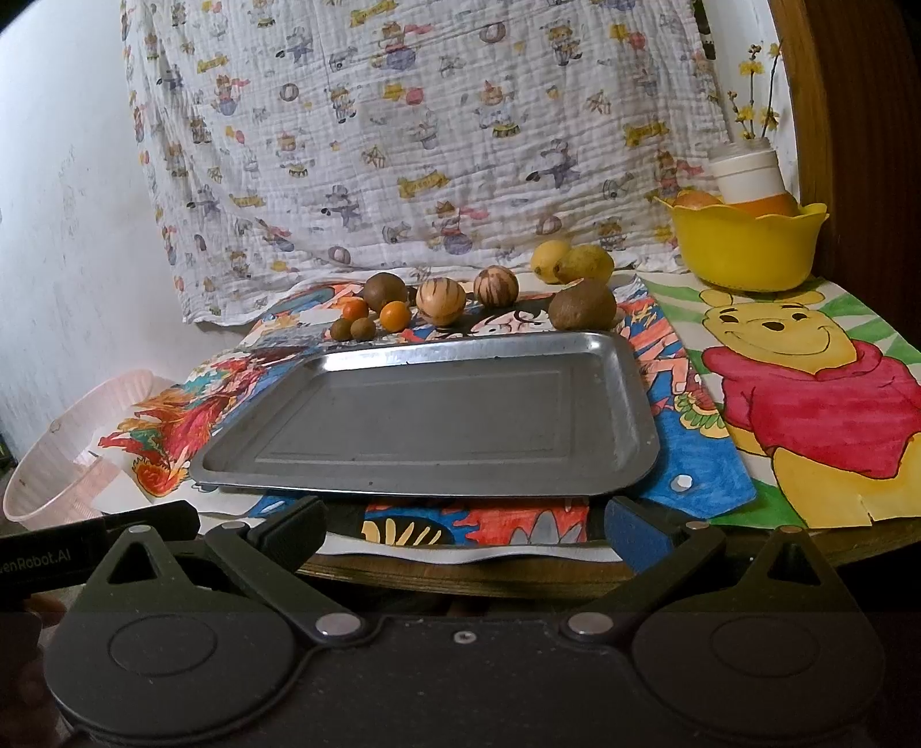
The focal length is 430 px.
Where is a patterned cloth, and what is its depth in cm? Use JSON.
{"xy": [432, 144], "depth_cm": 50.9}
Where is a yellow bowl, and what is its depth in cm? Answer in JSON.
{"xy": [748, 247], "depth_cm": 34.9}
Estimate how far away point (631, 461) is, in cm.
19.4
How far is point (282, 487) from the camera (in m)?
0.23
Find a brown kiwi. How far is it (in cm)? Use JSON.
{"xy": [385, 292], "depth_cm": 52.1}
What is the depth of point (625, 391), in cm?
25.1
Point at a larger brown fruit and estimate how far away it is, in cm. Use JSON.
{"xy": [582, 304], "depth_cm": 35.7}
